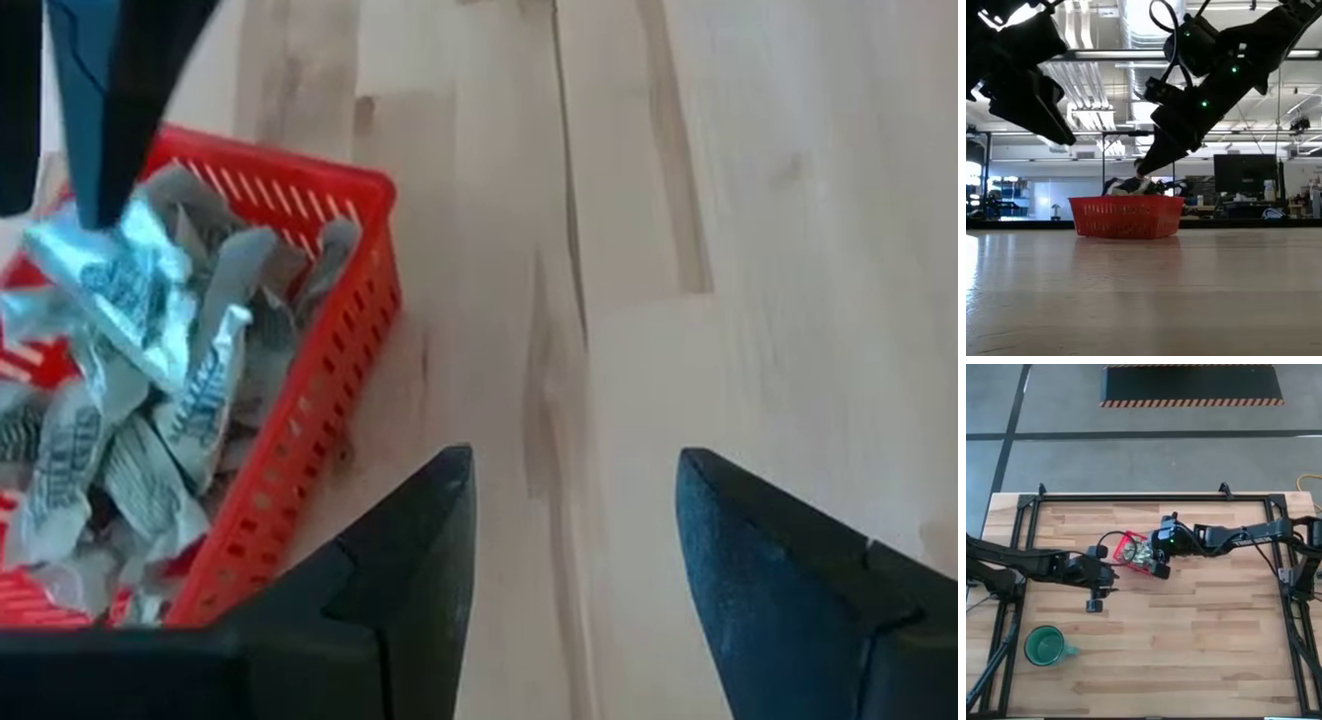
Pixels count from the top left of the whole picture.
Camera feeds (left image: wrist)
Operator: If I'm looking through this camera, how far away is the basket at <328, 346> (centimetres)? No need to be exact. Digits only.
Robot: 20
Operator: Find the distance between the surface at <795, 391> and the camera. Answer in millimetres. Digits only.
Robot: 217
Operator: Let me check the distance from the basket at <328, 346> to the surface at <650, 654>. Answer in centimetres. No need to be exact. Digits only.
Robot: 12
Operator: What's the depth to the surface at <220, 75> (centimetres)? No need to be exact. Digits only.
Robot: 33
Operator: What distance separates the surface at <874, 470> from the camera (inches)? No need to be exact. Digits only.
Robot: 8
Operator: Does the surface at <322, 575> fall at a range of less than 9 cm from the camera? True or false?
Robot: true
